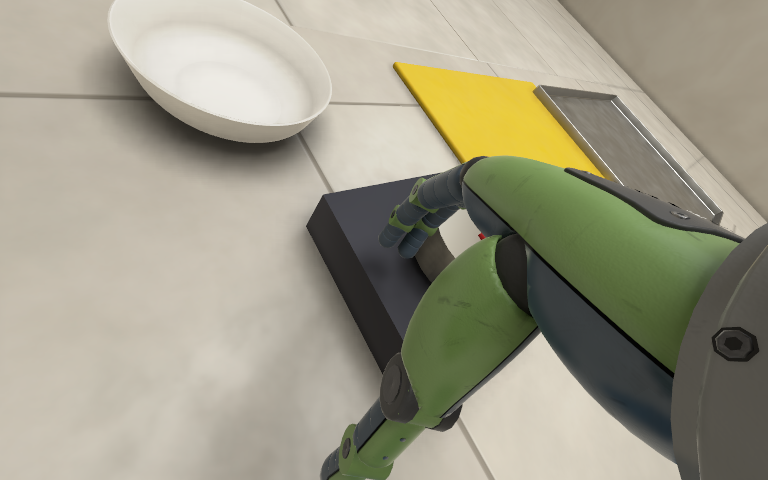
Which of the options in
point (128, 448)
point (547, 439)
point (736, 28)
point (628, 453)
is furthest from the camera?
point (736, 28)

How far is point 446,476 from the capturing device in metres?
0.244

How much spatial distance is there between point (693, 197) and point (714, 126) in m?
1.624

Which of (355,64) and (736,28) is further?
(736,28)

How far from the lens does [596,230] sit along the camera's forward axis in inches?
2.43

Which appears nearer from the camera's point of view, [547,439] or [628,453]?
[547,439]

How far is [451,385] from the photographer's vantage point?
3.47 inches

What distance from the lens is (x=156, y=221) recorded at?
0.236 metres

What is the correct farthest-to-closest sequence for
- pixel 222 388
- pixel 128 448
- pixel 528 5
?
1. pixel 528 5
2. pixel 222 388
3. pixel 128 448

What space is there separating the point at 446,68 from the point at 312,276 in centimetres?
55.8

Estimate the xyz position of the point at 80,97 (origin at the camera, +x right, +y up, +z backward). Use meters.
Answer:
(-0.245, 0.115, -0.255)

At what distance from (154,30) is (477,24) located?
3.750 feet

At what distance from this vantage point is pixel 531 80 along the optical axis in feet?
2.889

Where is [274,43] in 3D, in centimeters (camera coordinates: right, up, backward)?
(-12.2, 22.0, -35.3)

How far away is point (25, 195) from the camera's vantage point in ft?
0.675

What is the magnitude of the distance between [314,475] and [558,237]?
0.222 metres

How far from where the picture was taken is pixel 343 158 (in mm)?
365

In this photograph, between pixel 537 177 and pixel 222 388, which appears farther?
pixel 222 388

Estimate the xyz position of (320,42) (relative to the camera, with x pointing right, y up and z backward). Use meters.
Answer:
(-0.093, 0.290, -0.464)

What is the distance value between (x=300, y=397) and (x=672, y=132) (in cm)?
272.7

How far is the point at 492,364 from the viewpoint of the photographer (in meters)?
0.083

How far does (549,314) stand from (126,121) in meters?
0.338

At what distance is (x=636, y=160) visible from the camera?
97.4cm
